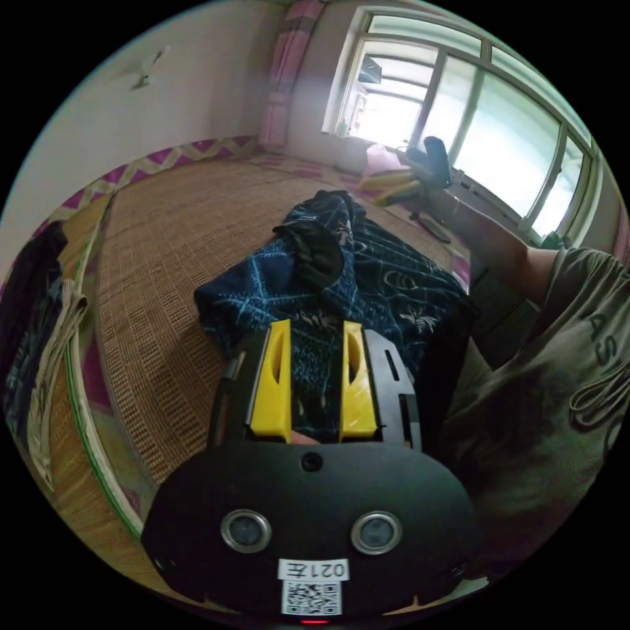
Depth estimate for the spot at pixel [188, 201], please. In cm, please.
Approximately 58 centimeters.
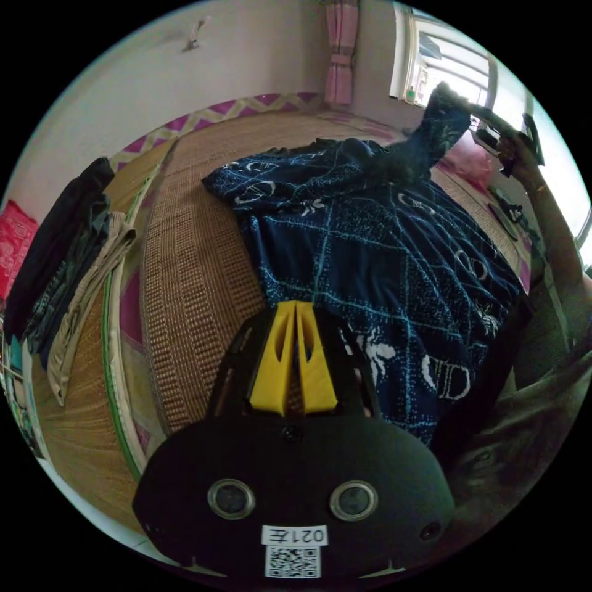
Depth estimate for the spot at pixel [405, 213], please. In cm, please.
Approximately 32 centimeters.
